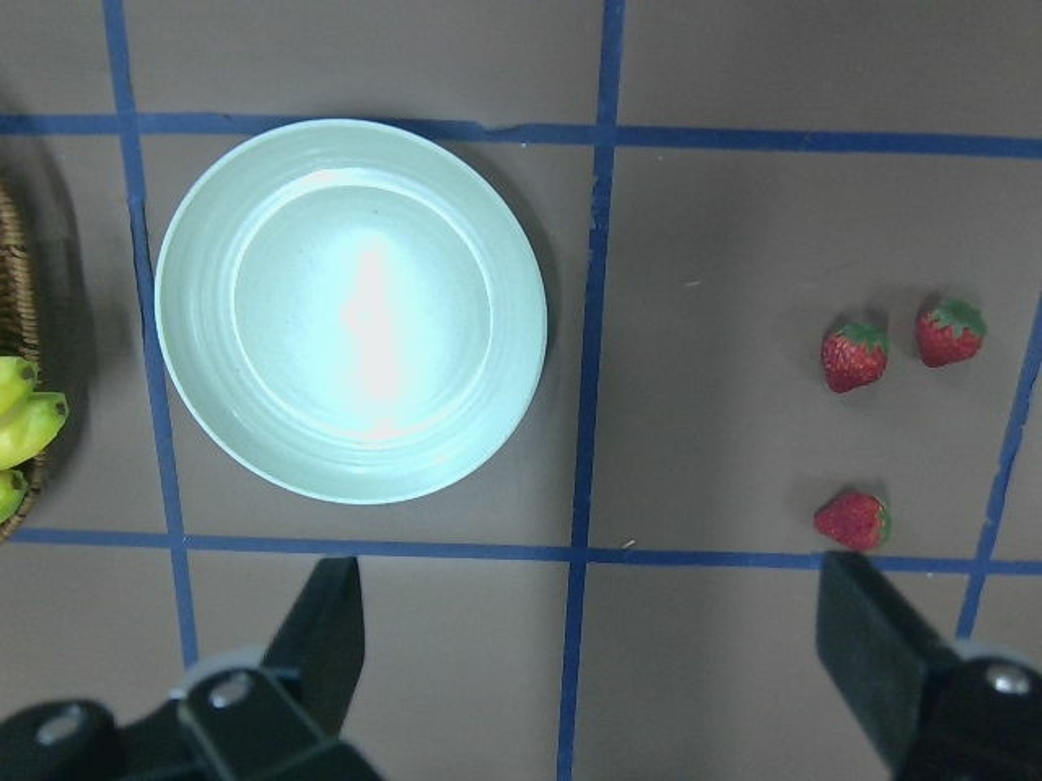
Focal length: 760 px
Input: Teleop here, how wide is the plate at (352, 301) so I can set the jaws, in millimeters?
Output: 195
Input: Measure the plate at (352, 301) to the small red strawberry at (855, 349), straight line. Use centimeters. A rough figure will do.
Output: 26
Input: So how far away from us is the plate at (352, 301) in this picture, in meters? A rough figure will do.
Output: 0.40
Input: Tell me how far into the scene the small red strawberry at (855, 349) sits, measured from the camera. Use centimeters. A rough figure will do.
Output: 39
